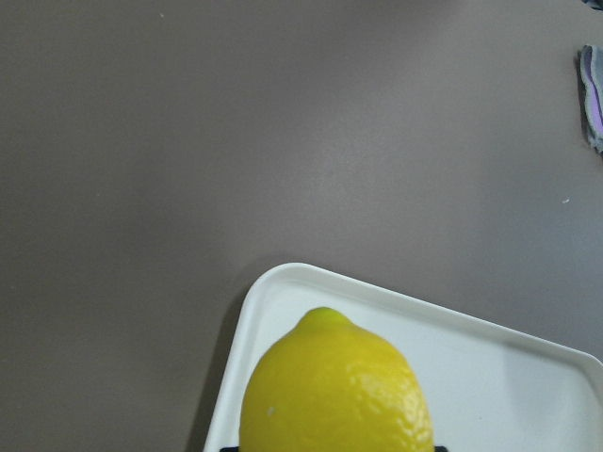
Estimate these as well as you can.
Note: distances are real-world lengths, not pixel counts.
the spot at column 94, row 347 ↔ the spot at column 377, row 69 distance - 11.0 inches
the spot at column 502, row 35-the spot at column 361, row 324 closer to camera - the spot at column 361, row 324
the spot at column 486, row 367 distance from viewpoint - 12.3 inches
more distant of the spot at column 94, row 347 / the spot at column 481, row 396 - the spot at column 481, row 396
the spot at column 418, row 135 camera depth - 13.7 inches
